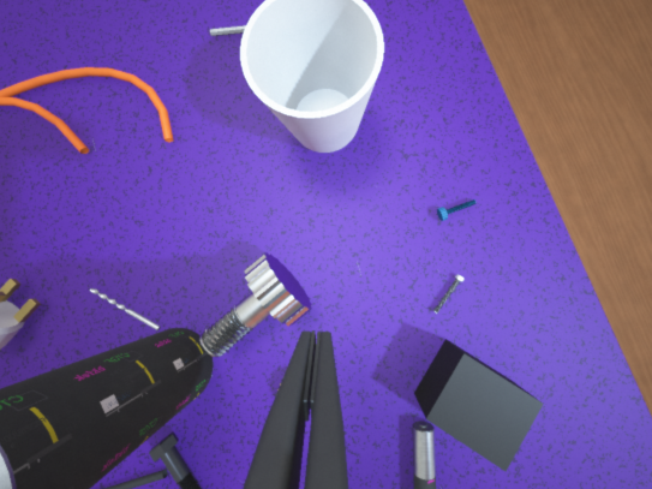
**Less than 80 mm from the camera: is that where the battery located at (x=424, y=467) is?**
no

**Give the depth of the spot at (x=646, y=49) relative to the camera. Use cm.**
It's 108.3 cm away.

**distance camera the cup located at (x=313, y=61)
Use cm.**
The cup located at (x=313, y=61) sits about 20.0 cm away.

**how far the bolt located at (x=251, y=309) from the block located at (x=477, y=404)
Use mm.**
Approximately 146 mm.

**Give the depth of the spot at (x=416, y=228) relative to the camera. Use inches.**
Looks like 8.5 in.

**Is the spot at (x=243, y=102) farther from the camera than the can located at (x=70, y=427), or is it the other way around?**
Looks like the spot at (x=243, y=102).

